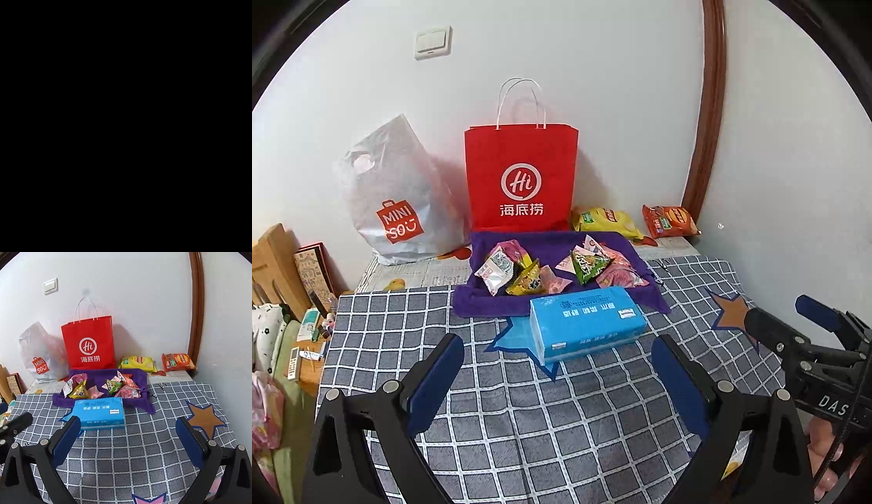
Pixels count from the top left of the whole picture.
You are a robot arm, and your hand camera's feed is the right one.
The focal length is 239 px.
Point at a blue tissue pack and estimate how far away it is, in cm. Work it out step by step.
Position in the image: (585, 320)
Edge pixels: (578, 291), (594, 352)
Size in pixels = sqrt((594 - 578)^2 + (352 - 291)^2) = 63 px
Physical size ≈ 9.2 cm
Depth = focal length * physical size / size in pixels = 239 * 9.2 / 63 = 34.9 cm
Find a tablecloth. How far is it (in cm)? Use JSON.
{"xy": [562, 426], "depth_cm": 24.6}
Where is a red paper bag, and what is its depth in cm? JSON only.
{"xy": [521, 178], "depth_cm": 46.7}
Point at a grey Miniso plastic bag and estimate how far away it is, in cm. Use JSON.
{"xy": [390, 193], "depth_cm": 36.1}
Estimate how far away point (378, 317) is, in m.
0.337
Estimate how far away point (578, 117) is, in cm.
51.5
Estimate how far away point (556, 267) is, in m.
0.492
